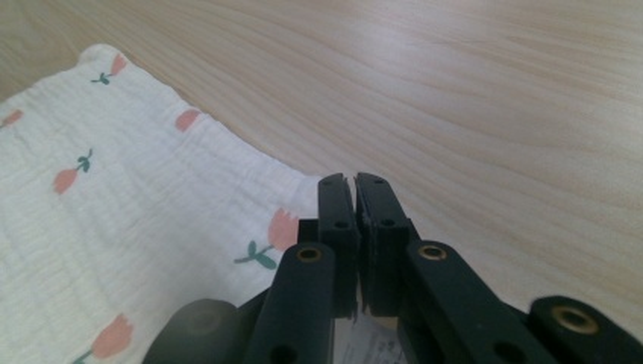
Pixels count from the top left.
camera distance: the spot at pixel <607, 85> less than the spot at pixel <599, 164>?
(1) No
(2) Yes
1
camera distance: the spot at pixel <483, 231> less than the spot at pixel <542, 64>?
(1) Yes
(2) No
1
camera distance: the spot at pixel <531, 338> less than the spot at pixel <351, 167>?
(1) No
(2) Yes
2
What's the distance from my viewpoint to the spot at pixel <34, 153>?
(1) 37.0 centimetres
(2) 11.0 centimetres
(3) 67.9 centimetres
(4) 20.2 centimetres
4
